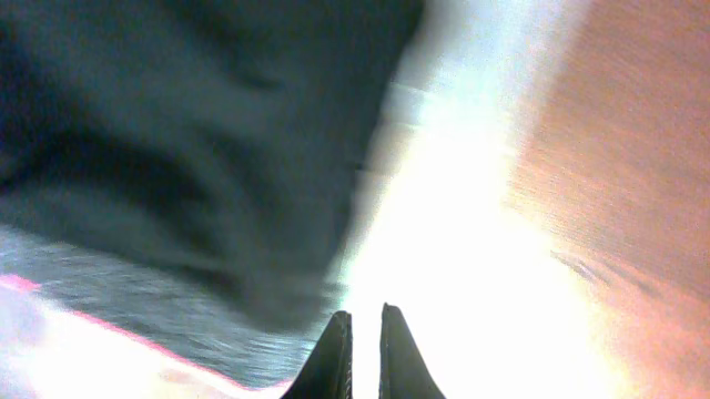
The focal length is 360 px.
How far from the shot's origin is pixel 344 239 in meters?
0.267

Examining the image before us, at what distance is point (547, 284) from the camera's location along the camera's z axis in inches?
10.59

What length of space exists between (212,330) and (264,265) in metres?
0.083

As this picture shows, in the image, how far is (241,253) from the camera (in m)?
0.268

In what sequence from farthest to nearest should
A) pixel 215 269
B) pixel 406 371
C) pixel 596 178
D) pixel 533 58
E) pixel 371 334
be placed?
1. pixel 371 334
2. pixel 215 269
3. pixel 596 178
4. pixel 533 58
5. pixel 406 371

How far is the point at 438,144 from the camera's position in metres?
0.238

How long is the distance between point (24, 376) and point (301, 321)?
11.45 inches

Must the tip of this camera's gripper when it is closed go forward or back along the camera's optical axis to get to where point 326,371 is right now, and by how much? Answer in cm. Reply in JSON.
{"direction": "back", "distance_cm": 3.2}

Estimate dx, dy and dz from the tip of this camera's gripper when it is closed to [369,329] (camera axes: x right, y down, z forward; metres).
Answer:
(0.015, 0.074, 0.202)

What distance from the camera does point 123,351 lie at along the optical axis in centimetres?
32.5

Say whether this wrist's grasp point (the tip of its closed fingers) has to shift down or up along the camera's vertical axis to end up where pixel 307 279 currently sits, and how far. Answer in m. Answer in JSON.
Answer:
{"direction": "down", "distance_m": 0.028}

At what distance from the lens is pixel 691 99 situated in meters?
0.216

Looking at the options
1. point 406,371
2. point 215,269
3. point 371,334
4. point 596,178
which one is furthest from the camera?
point 371,334

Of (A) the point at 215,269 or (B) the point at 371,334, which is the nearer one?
(A) the point at 215,269

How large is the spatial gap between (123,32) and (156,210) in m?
0.119

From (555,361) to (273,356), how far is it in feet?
0.767

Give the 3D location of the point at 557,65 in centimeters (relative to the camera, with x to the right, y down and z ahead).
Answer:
(12.4, -8.0, 21.5)

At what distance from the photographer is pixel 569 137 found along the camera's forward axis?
23.0 cm

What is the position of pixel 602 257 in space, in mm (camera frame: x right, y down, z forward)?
(181, 43, 258)

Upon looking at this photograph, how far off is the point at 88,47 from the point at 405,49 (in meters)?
0.203

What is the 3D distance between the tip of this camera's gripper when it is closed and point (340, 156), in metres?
0.163

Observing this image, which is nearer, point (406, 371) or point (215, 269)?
point (406, 371)

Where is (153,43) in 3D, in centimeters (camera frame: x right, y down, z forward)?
(-12.4, -9.7, 22.4)

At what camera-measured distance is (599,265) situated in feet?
0.853

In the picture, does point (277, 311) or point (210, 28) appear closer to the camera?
point (210, 28)

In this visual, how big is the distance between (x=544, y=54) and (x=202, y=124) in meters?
0.220

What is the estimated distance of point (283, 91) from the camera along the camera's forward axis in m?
0.229
